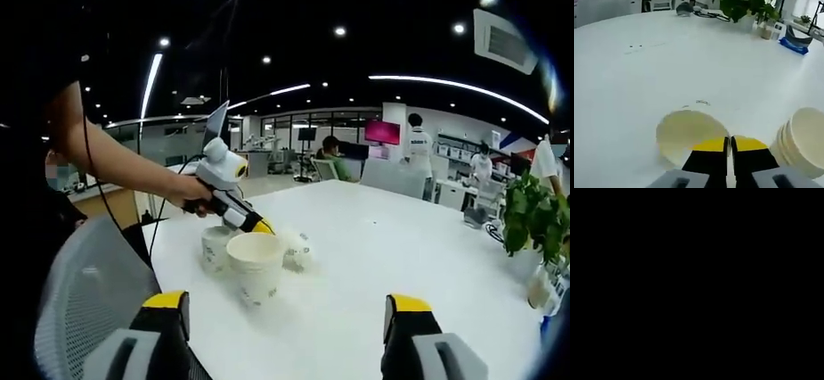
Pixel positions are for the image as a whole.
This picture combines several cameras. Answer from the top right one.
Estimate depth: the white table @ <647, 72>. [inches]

12.2

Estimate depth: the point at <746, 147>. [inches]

3.4

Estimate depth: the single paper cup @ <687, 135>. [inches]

5.3

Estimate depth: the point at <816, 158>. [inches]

2.9

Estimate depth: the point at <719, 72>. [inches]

13.4

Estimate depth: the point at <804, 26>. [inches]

103.3

